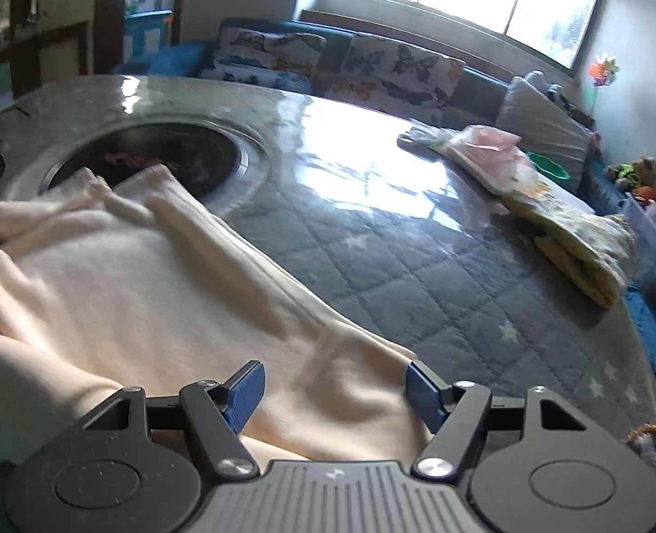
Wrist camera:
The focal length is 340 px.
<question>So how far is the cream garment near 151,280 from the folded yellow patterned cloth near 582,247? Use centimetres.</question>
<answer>around 39.6 cm</answer>
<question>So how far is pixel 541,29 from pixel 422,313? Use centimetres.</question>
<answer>around 294.2 cm</answer>
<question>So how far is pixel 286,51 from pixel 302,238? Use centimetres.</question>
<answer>around 171.7 cm</answer>
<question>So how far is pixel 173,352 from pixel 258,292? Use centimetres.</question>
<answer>around 6.4 cm</answer>
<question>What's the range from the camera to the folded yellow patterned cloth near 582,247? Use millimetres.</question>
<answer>around 286 mm</answer>
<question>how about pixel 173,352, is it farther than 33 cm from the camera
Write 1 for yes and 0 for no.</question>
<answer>0</answer>
